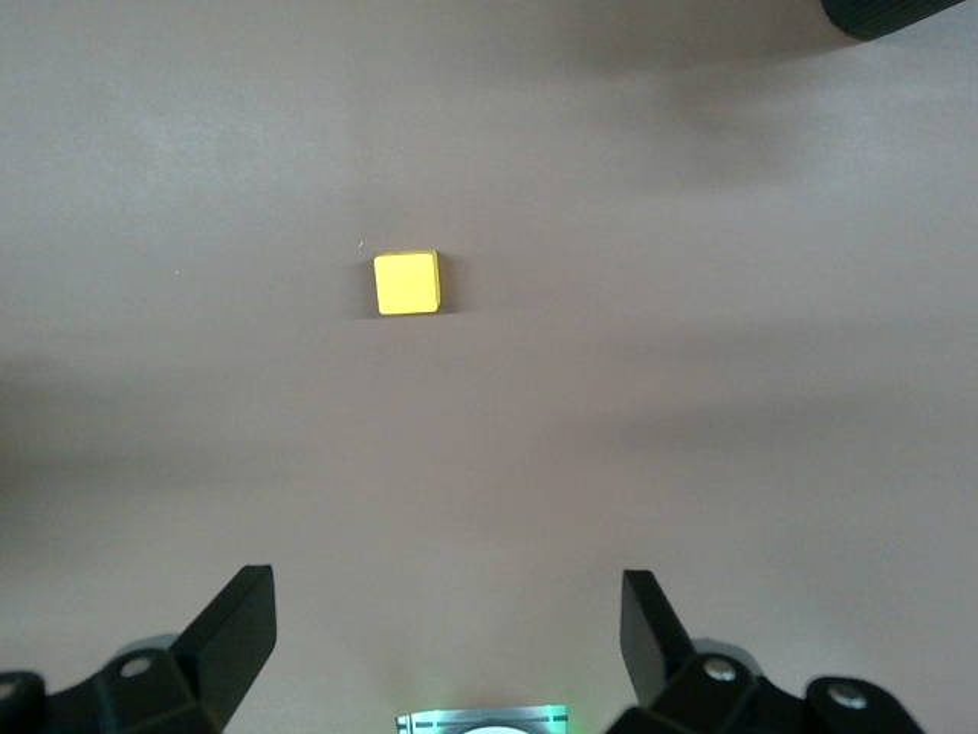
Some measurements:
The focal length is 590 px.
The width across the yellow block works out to 5.3 centimetres.
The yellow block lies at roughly 50.1 centimetres from the camera.
